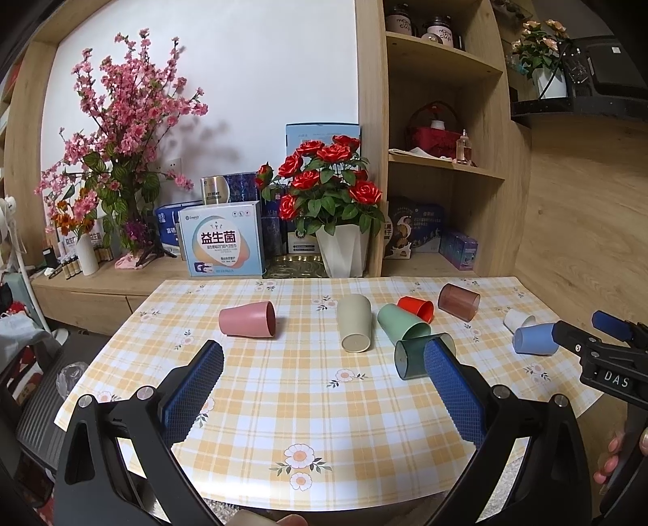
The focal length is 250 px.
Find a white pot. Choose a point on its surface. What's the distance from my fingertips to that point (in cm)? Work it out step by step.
Where the fingertips would meet: at (321, 333), depth ≈ 13.1 cm
White pot: at (343, 251), depth ≈ 70.0 cm
Forward = object depth − fingertip depth = 70.0 − 13.1 = 56.9 cm
Right of the fingertips ≈ 5.9 cm
Down from the fingertips ≈ -8.5 cm
Distance = √(forward² + right² + down²) = √(56.9² + 5.9² + (-8.5)²) = 57.8 cm
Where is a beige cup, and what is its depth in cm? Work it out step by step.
Location: (354, 307)
Edge pixels: (337, 323), (371, 323)
Apparent size = 371 − 337 = 34 px
Actual size ≈ 6.3 cm
Distance = focal length × actual size / apparent size = 250 × 6.3 / 34 = 46.3 cm
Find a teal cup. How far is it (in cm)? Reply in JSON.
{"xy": [397, 322], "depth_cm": 43.6}
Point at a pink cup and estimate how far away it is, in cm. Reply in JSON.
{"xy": [253, 320], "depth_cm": 44.6}
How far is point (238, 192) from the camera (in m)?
0.795
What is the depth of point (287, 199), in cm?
63.9
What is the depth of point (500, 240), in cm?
67.4
